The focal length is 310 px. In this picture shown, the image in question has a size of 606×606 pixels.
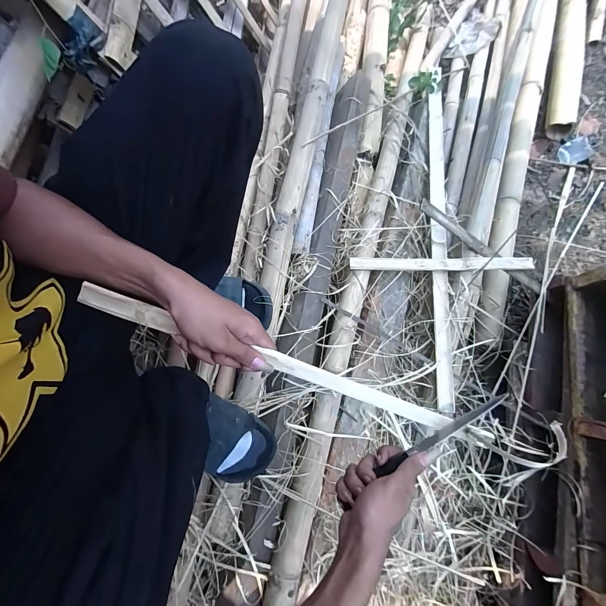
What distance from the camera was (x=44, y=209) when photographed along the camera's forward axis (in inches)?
12.07

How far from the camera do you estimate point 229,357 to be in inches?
12.93

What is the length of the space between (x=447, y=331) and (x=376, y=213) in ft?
1.019

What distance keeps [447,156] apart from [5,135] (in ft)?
3.234

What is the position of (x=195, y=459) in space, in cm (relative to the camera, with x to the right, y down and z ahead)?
(-13.7, 20.0, 39.0)

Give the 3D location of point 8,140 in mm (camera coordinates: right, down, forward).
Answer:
(-440, -242, 457)

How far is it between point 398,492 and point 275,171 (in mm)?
630

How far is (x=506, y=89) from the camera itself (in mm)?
848

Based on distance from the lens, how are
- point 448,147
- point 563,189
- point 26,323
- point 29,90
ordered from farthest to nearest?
1. point 563,189
2. point 448,147
3. point 29,90
4. point 26,323

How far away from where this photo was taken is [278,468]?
0.538 m

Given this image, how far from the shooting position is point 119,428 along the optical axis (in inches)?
12.84

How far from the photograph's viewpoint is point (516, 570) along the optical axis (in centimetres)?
65.4

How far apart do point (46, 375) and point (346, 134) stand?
0.745 metres

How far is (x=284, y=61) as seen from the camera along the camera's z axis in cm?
72.6

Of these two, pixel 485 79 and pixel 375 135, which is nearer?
pixel 375 135

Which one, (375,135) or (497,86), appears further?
(497,86)

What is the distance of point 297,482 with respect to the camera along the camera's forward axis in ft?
1.748

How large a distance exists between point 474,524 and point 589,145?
120.4cm

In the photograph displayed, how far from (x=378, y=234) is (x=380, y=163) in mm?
212

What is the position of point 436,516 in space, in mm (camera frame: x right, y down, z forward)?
(250, 400, 572)

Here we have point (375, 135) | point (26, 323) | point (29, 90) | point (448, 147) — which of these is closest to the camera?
point (26, 323)

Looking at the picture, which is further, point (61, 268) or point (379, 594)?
point (379, 594)

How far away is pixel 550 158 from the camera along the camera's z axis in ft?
3.300
